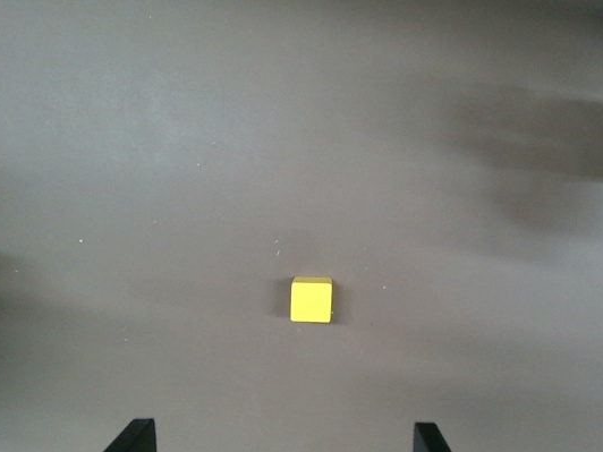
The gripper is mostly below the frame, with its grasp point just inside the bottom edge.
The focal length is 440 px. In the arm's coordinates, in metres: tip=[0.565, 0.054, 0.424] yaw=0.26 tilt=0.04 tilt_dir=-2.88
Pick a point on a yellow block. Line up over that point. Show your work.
Yellow block: pixel (311, 300)
Going straight down, the gripper lands at: (317, 287)
Gap right in the image ≈ -0.009 m
Gap up in the image ≈ -0.017 m
Image right, in the arm's axes = (cos(yaw), sin(yaw)) = (cos(0.26), sin(0.26)) = (0.966, 0.257)
Image up, in the arm's axes = (-sin(yaw), cos(yaw)) = (-0.257, 0.966)
Move = gap right × image right + gap up × image up = -0.009 × (0.966, 0.257) + (-0.017) × (-0.257, 0.966) = (-0.004, -0.019) m
Goal = tip + move = (0.565, 0.054) + (-0.004, -0.019) = (0.561, 0.035) m
Distance to move = √((-0.004)² + (-0.019)²) = 0.019 m
Lined up before moving (within 0.02 m)? 0.019 < 0.02, so yes
